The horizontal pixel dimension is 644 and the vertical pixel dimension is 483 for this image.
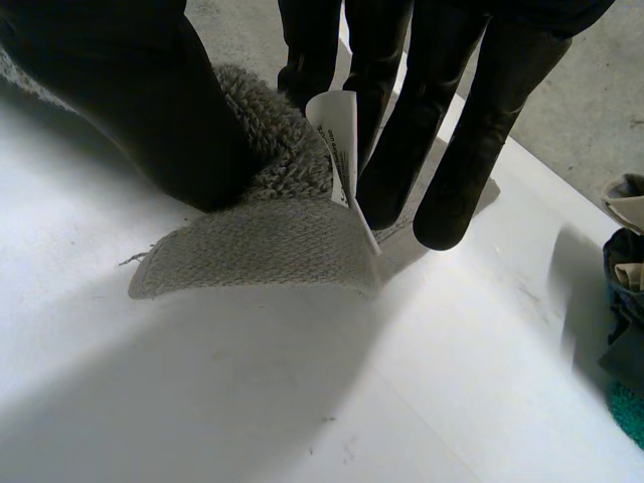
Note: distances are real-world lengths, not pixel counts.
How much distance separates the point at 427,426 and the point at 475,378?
0.151ft

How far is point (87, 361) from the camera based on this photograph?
116 millimetres

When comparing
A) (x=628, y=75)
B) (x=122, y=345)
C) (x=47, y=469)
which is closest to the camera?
(x=47, y=469)

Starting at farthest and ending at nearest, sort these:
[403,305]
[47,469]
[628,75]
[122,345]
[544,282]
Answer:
1. [628,75]
2. [544,282]
3. [403,305]
4. [122,345]
5. [47,469]

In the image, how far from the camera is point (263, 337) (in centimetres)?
15.0

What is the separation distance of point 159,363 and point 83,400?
23 millimetres

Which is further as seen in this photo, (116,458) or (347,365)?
(347,365)

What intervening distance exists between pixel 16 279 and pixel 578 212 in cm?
54.8

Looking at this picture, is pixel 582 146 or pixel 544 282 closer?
pixel 544 282

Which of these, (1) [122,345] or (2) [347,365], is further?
(2) [347,365]

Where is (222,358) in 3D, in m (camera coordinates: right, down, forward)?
(-0.033, 0.042, 0.137)

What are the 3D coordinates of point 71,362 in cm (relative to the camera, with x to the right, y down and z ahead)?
(-7.1, 3.6, 11.4)

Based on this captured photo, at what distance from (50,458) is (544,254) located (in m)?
0.353

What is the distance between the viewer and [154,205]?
0.168 meters

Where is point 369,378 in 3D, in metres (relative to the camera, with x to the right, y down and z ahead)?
(0.021, 0.057, 0.161)

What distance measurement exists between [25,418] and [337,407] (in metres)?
0.095

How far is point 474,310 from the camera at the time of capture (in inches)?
9.02

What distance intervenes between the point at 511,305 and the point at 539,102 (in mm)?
435

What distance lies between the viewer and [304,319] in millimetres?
166

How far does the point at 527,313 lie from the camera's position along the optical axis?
255 millimetres

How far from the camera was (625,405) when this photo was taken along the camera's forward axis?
0.725 ft

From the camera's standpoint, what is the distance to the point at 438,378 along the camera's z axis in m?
0.179

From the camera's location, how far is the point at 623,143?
524mm
